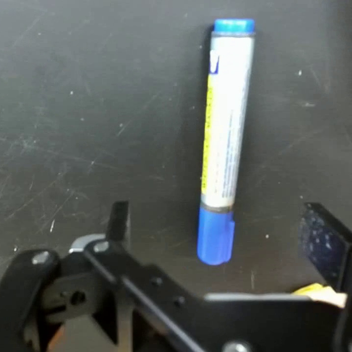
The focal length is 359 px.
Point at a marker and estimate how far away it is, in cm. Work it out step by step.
Pixel: (225, 122)
Edge pixels: (203, 140), (242, 143)
Span in the image = √((242 - 203)² + (143 - 140)²) = 39 px
Real span ≈ 1.9 cm
Depth = focal length · real span / span in the image = 359 · 1.9 / 39 = 17.5 cm
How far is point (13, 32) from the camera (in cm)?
16.6
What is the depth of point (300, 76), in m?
0.17
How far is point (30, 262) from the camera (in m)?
0.11
